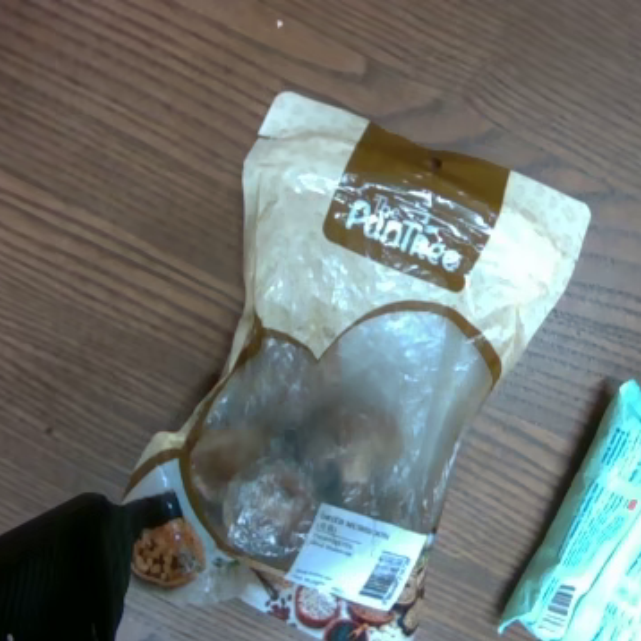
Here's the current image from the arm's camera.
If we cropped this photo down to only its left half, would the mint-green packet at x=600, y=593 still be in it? no
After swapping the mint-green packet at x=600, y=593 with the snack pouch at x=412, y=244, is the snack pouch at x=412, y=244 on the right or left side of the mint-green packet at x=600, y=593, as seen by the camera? right
